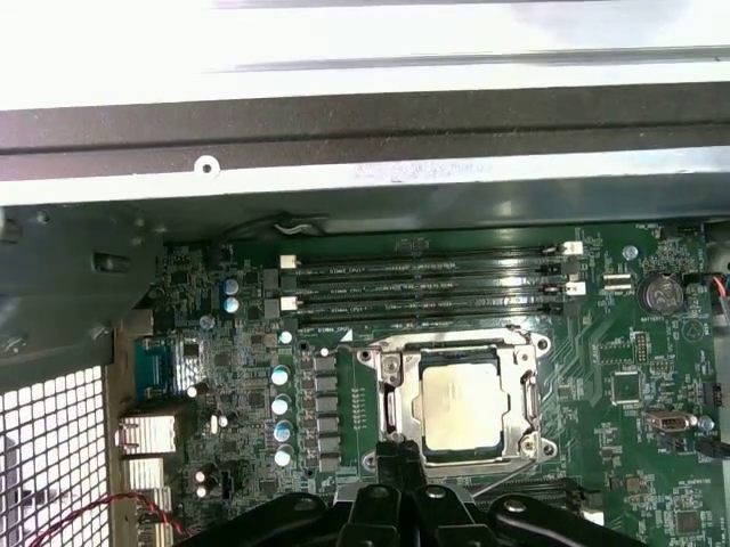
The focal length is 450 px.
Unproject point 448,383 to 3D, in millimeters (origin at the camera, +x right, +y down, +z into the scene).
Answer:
(43, 53, 230)

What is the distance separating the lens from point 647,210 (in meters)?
0.219

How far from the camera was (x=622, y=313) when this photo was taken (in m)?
0.242

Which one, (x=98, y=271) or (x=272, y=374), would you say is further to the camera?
(x=272, y=374)

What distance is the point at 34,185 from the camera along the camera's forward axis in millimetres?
88

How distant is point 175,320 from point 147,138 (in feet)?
0.541

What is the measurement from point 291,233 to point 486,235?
10.2 centimetres

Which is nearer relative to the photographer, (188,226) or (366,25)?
(188,226)

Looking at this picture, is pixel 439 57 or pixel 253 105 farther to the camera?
pixel 439 57

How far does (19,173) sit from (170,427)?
14.8 cm

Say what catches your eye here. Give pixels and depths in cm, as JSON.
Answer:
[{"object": "green circuit board", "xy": [639, 389], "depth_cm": 24.1}]

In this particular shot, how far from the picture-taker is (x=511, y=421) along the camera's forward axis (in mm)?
231

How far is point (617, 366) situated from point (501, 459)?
8.1cm

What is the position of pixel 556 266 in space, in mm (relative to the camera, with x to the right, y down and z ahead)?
(100, -7, 234)

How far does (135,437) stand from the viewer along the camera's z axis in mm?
204

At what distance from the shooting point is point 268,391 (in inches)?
9.25

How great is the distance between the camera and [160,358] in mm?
229

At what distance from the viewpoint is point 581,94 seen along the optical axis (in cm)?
9.0
